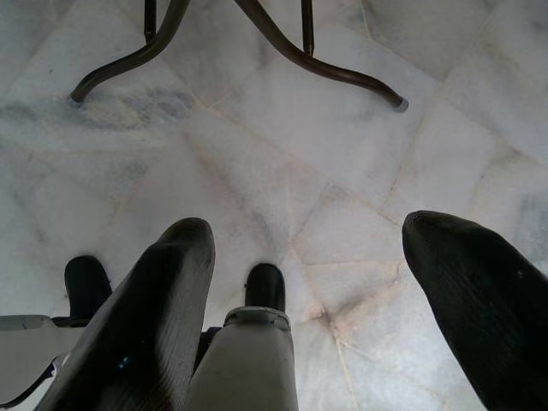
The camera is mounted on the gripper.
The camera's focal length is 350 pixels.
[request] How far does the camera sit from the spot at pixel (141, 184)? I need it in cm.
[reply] The spot at pixel (141, 184) has a depth from the camera of 64.2cm.
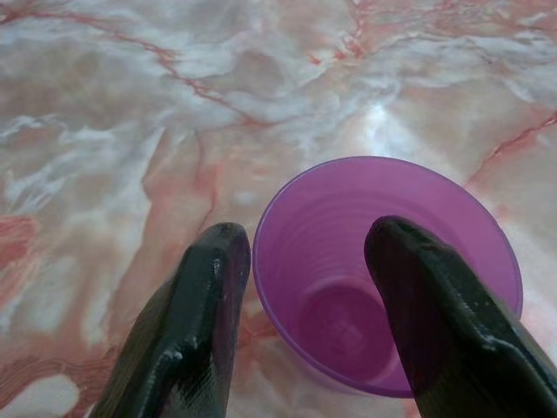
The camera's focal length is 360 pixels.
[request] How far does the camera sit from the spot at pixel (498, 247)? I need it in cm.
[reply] The spot at pixel (498, 247) has a depth from the camera of 11.8cm.
